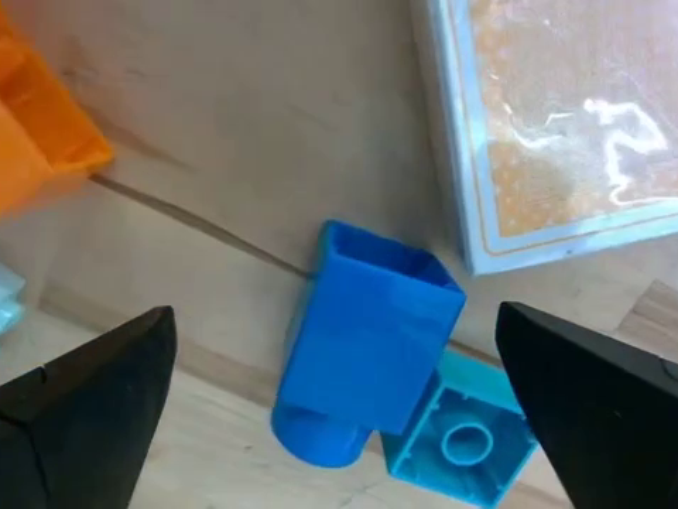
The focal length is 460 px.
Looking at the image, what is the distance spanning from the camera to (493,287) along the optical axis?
0.133 m

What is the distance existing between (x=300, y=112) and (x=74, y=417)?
84 millimetres

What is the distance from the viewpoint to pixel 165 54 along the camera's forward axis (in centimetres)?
10.9

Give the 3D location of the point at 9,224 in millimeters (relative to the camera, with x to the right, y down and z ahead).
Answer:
(-91, -8, 120)

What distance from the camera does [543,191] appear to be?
0.106m

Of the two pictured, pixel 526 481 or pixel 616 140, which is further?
pixel 526 481

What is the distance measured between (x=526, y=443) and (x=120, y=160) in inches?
5.08

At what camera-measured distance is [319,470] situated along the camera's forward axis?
0.149 m

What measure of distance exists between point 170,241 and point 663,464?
4.46 inches

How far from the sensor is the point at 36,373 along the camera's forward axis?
0.068 metres

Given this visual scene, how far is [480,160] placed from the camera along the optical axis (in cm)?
10.2

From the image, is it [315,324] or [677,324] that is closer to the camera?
[315,324]

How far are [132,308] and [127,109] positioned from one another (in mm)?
56

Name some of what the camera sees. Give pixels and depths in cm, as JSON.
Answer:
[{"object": "wrapped card", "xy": [589, 115], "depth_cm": 10.1}, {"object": "lighter blue block", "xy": [462, 439], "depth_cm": 12.5}]

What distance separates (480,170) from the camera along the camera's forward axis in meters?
0.103

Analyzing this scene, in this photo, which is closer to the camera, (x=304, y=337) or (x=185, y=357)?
(x=304, y=337)

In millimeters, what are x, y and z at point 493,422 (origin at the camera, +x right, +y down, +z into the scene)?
(40, 43, 122)

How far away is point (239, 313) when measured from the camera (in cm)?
13.1
